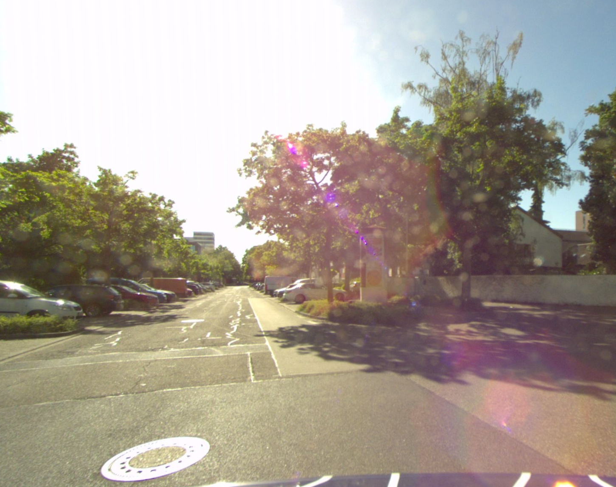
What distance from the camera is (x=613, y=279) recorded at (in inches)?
638

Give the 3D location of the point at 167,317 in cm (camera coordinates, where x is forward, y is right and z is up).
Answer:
(1994, -629, -356)

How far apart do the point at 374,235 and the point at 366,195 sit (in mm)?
4666

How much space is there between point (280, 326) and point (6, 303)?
8.12 metres

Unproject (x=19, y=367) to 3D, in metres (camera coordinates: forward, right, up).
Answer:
(8.97, -5.50, -2.51)

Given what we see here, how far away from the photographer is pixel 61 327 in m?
13.0

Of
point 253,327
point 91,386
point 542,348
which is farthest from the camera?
point 253,327

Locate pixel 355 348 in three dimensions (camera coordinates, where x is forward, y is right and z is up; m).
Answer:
(9.15, 1.21, -2.54)

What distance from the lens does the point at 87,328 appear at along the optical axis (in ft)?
50.2

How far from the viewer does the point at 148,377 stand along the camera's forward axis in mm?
7203

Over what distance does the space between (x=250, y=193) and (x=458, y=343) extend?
13767mm

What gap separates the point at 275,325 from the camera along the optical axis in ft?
47.3

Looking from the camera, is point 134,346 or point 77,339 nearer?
point 134,346

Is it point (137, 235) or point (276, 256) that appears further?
point (276, 256)

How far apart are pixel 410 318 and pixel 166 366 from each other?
8536mm

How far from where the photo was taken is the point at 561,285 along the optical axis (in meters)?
17.5

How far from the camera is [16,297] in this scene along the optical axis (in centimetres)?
1438

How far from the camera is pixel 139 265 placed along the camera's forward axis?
64.2 meters

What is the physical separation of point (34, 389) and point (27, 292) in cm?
976

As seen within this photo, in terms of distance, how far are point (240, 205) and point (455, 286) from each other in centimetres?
1468

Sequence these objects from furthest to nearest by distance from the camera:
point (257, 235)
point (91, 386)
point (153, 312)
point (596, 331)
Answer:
point (153, 312), point (257, 235), point (596, 331), point (91, 386)

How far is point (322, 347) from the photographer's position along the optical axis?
30.9ft
